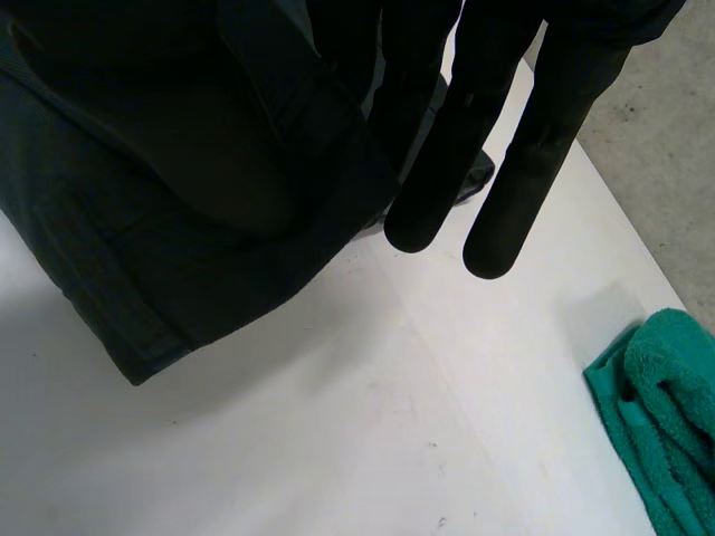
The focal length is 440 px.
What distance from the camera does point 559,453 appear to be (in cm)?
28.3

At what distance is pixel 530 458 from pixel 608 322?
0.718 feet

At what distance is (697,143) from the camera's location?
0.572m

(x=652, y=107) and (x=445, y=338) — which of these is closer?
(x=445, y=338)

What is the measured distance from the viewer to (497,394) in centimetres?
27.0

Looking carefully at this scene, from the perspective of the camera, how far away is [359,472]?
0.190m

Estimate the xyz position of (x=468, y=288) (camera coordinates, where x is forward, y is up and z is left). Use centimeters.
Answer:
(30.2, -1.7, -7.9)

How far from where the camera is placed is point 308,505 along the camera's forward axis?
0.562ft

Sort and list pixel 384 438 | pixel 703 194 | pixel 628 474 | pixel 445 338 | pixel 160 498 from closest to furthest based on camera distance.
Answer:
pixel 160 498 < pixel 384 438 < pixel 445 338 < pixel 628 474 < pixel 703 194

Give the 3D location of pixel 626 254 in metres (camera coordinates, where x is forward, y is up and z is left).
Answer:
(0.557, 0.013, -0.348)

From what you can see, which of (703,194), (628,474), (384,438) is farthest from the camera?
(703,194)

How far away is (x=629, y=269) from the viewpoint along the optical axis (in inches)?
21.09

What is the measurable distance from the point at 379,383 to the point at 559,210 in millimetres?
351

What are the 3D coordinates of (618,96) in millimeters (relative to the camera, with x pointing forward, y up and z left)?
(613, 236, -372)

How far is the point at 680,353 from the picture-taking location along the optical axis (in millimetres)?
363

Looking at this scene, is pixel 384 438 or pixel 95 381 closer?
pixel 95 381

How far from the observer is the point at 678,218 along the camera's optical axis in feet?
1.987

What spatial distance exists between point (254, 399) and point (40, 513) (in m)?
0.074

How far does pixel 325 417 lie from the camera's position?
0.632 feet

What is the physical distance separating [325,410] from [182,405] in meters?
0.062

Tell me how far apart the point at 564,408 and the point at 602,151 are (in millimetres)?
482

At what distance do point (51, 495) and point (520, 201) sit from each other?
0.522ft

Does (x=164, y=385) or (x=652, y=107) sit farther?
(x=652, y=107)
